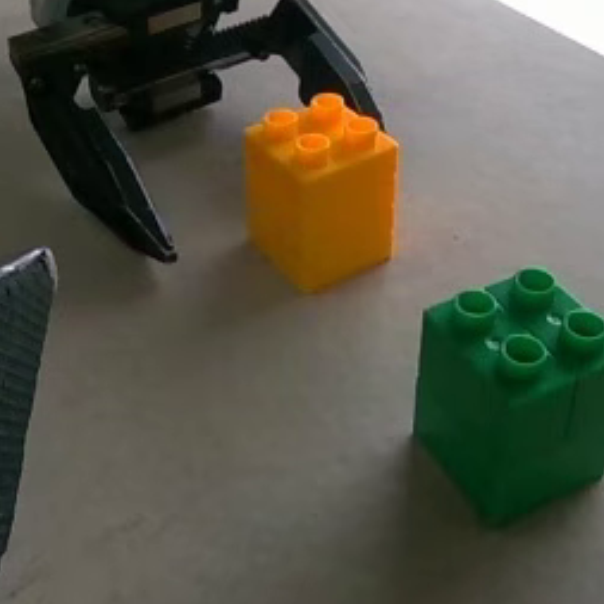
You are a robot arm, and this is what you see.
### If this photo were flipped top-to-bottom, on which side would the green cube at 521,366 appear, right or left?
right

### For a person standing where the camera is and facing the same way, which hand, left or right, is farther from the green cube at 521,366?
left

